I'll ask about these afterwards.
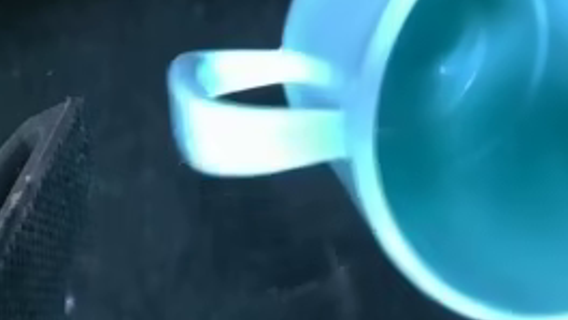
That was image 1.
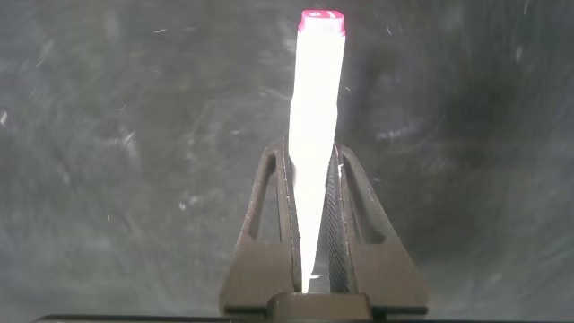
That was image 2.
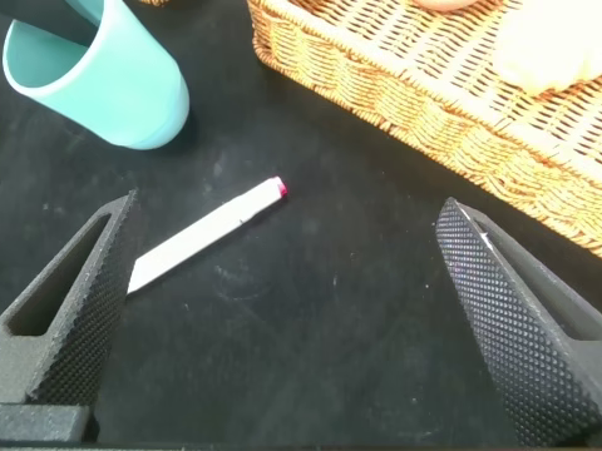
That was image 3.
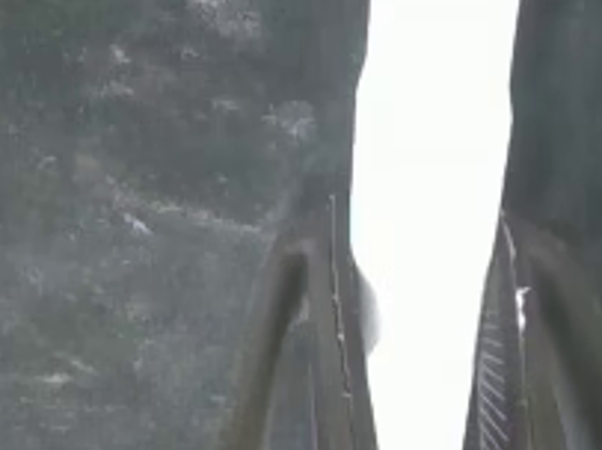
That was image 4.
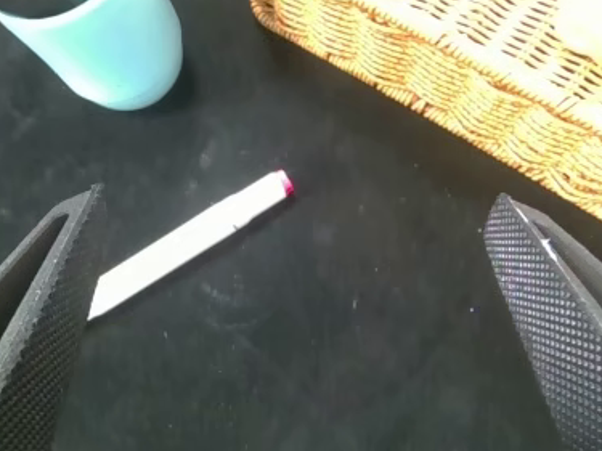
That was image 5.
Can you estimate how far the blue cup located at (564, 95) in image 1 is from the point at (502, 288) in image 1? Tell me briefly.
2.3 inches
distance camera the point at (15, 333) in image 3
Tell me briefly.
About 2.9 inches from the camera.
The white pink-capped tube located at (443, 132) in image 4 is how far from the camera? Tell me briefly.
Estimated at 4.1 inches.
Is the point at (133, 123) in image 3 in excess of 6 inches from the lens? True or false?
true
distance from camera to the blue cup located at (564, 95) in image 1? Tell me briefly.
Around 6.3 inches.
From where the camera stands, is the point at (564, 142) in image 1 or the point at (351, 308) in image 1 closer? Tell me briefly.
The point at (564, 142) in image 1, it seems.
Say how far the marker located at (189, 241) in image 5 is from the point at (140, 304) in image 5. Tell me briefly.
Around 1.7 inches.
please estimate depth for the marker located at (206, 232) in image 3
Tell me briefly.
Close to 10.7 inches.
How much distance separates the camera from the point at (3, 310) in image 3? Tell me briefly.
10.7 inches from the camera.
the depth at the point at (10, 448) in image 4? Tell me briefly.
Estimated at 5.4 inches.
